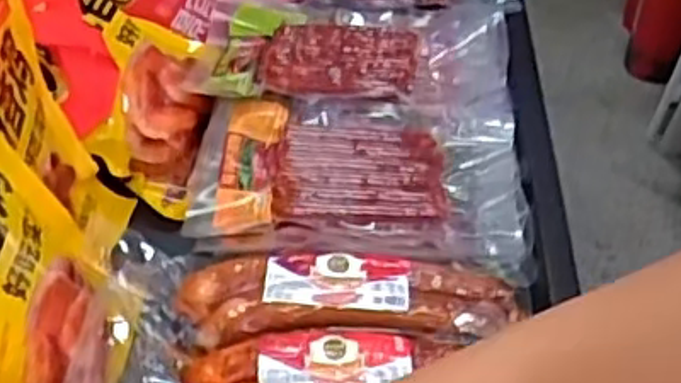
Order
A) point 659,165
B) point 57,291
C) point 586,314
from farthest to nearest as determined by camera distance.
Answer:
point 659,165
point 57,291
point 586,314

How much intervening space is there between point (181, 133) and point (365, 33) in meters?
0.19

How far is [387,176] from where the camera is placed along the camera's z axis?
791 mm

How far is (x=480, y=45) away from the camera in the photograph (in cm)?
86.8

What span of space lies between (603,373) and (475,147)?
49.8cm

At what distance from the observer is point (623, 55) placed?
7.568 ft

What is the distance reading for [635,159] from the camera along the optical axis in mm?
1982

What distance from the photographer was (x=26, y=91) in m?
0.69

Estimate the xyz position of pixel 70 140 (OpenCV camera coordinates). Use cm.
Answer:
(-21.4, -4.1, 76.6)

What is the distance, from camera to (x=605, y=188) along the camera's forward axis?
1983 mm

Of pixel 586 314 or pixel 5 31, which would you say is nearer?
pixel 586 314

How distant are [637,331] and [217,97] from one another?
0.56 metres

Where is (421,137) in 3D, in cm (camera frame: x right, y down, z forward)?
(7.0, -4.7, 82.8)

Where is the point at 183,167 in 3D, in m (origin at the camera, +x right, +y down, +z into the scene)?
(-0.136, -0.021, 0.830)

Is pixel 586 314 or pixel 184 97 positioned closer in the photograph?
pixel 586 314

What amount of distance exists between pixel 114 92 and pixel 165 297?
188 mm

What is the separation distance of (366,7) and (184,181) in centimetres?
24.5

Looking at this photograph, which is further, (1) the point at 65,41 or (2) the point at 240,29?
(2) the point at 240,29

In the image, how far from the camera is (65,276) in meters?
0.65

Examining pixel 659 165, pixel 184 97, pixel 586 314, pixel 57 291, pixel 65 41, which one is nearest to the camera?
pixel 586 314

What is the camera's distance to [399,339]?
70.3 cm

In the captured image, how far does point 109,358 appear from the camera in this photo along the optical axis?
0.66m

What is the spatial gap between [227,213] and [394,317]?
0.16m
